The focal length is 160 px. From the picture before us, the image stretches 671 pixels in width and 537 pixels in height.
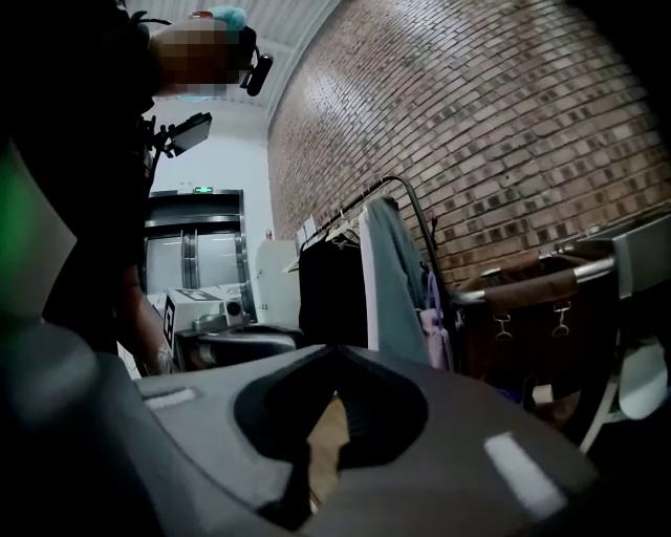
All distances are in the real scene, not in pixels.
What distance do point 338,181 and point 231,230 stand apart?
2.319 metres

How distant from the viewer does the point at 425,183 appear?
2.166ft

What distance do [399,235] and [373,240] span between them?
13.9 centimetres

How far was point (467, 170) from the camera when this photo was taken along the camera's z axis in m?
0.496

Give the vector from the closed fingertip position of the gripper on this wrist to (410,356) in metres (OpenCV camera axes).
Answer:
(0.178, 0.154, 0.222)

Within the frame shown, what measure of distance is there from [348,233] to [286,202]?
68.49 inches

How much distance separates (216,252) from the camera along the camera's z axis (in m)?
2.314

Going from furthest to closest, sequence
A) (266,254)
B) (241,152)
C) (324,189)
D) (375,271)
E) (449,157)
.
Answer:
(241,152) > (266,254) > (324,189) > (449,157) > (375,271)

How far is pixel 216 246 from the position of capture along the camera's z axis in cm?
232.3

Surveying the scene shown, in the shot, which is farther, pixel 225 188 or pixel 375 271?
pixel 225 188

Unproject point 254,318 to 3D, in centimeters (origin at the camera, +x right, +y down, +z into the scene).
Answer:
(-134.1, 79.8, 231.8)

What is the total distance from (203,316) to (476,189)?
2.897 ft

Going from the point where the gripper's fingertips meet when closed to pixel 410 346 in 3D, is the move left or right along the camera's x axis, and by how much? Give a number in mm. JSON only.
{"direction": "right", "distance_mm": 177}

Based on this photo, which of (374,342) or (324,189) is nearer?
(374,342)

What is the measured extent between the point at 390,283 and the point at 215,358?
35.8 centimetres

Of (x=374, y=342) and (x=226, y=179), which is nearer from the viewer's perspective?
(x=374, y=342)

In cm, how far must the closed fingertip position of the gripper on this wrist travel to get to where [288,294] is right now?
183.4

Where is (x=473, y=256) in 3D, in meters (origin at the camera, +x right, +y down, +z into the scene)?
(0.558, -0.050, 0.538)

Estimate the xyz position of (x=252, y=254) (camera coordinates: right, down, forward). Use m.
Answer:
(-1.464, -0.244, 2.516)

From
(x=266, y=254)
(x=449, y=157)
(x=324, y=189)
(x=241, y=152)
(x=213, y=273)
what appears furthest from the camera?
(x=241, y=152)

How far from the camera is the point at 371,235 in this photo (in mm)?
425

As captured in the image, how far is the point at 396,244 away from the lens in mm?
485

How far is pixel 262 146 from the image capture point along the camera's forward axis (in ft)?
9.626

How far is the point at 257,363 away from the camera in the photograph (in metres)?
0.071

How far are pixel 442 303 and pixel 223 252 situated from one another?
118.86 inches

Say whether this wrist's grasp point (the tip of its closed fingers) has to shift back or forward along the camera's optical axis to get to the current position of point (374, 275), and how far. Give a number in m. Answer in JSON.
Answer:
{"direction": "forward", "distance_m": 0.306}

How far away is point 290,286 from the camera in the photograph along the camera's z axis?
6.096ft
